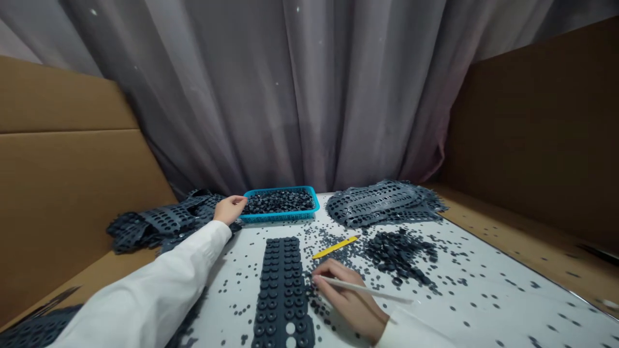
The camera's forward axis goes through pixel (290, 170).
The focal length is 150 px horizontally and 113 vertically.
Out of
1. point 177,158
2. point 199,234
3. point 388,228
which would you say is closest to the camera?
point 199,234

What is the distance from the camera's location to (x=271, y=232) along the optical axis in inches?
17.82

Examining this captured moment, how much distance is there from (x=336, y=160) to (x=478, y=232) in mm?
447

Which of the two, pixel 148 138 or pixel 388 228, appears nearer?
pixel 388 228

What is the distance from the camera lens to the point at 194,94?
1.436ft

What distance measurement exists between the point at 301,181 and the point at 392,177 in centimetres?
38.3

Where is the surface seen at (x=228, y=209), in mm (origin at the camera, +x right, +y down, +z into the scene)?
(-152, 125, 368)

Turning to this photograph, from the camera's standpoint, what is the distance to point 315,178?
24.36 inches

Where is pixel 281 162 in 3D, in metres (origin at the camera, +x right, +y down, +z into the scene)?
(-0.038, -0.043, 0.570)

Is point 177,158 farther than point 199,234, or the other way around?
point 177,158

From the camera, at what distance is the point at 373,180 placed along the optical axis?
652mm

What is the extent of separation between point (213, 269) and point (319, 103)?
64.7cm

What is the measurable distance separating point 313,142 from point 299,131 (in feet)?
0.230

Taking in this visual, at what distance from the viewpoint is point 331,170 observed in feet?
1.996

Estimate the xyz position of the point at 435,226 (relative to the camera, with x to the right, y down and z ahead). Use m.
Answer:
(0.403, 0.207, 0.422)

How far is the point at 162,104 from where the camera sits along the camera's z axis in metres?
0.484

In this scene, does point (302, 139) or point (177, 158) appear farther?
point (177, 158)

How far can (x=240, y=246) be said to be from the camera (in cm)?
41.3

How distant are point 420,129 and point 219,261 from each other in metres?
0.820

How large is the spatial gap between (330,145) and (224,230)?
1.534 ft

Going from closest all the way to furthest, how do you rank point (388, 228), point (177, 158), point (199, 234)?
point (199, 234), point (388, 228), point (177, 158)

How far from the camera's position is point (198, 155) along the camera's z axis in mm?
569

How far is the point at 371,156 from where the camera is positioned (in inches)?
22.87
